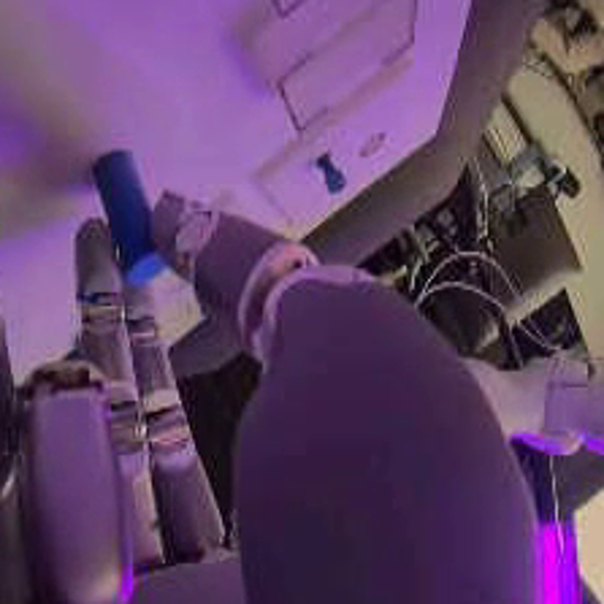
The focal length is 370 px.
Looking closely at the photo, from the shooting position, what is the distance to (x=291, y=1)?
4.40 inches

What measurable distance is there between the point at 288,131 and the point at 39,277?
14.8 cm

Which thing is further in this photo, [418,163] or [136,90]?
[418,163]

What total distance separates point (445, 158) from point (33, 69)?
484mm

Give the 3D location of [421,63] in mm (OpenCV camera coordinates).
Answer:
(82, -126, 221)

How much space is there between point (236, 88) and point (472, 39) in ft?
0.640

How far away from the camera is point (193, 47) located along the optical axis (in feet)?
0.379

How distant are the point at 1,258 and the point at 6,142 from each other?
0.056 metres

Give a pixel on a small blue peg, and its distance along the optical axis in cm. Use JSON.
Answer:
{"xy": [123, 209], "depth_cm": 11.1}

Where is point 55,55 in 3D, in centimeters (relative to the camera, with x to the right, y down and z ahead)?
(-6.9, -6.1, 8.2)

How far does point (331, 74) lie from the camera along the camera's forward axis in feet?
0.493

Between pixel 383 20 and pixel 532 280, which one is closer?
pixel 383 20

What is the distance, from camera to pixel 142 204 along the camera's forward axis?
11.4cm

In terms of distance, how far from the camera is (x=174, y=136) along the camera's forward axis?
146mm

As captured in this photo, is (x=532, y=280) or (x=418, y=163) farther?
(x=532, y=280)

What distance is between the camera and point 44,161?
0.349ft

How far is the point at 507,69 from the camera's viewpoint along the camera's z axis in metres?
0.324

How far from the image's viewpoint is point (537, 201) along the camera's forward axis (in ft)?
4.668
